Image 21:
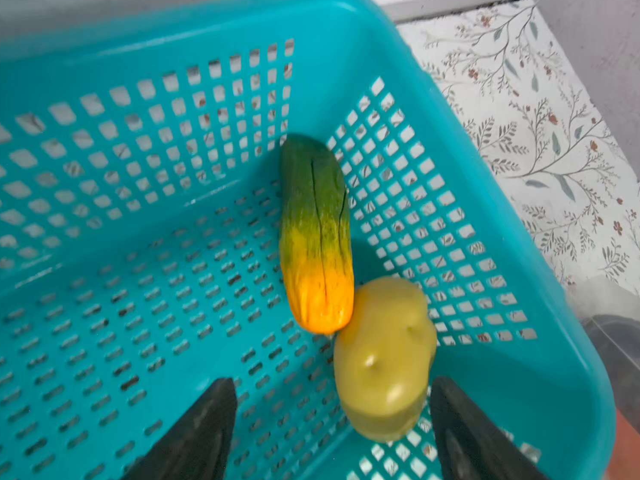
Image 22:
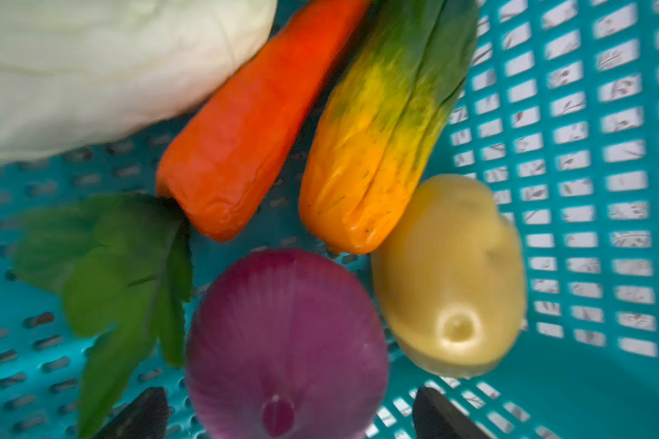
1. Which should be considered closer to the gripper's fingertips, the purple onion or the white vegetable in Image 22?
purple onion
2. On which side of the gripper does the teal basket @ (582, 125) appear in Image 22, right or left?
right
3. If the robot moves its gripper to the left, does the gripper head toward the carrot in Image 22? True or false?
true
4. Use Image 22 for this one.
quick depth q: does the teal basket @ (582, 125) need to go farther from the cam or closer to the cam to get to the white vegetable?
closer
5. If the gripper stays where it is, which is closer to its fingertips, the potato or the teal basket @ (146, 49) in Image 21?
potato
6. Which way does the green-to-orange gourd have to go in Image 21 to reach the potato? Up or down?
down
